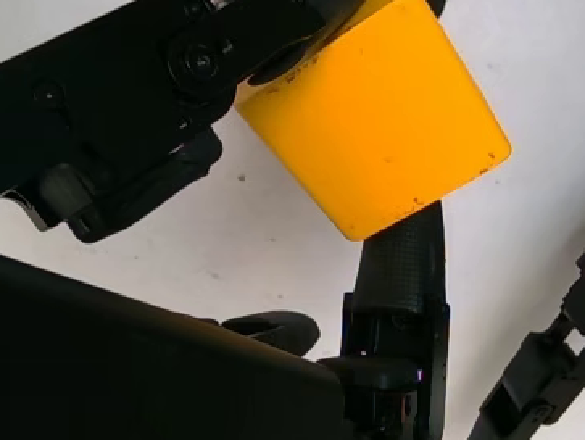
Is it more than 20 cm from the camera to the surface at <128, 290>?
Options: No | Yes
Yes
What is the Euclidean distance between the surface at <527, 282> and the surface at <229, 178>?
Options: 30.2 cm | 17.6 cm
17.6 cm
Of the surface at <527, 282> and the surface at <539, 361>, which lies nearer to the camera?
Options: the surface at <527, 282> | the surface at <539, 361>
the surface at <539, 361>
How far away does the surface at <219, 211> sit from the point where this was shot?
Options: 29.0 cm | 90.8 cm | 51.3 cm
29.0 cm
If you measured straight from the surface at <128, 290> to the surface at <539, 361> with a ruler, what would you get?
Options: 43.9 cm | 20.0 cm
20.0 cm
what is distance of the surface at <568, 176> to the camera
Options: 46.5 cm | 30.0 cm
30.0 cm
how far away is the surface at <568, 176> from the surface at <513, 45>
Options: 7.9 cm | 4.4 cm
7.9 cm
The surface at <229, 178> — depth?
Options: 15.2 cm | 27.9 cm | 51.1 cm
27.9 cm
